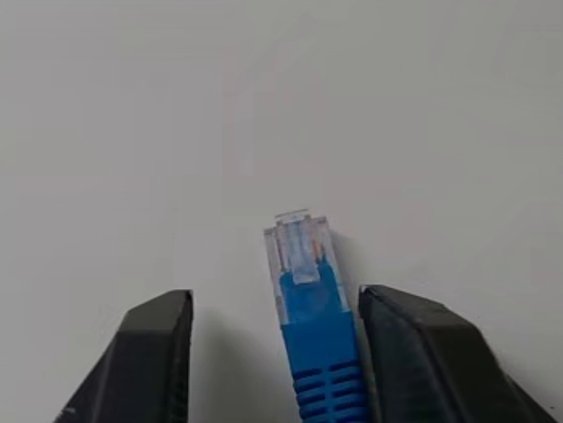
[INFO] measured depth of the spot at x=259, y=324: 113 mm.
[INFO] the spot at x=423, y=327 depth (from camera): 75 mm.
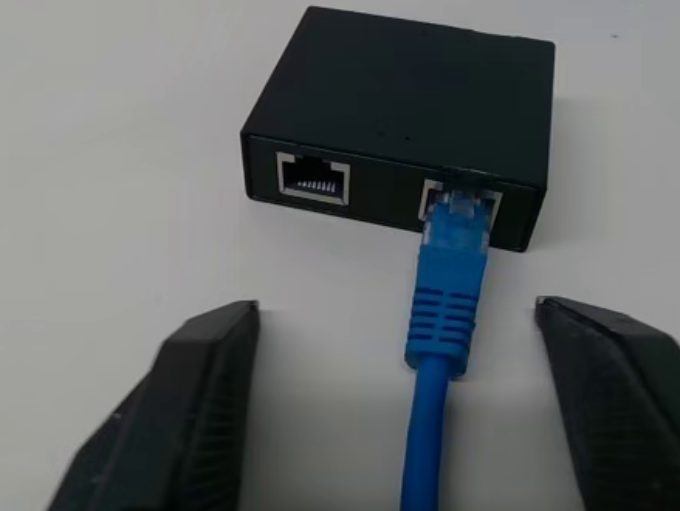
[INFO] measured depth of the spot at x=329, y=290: 120 mm.
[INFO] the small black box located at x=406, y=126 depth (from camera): 117 mm.
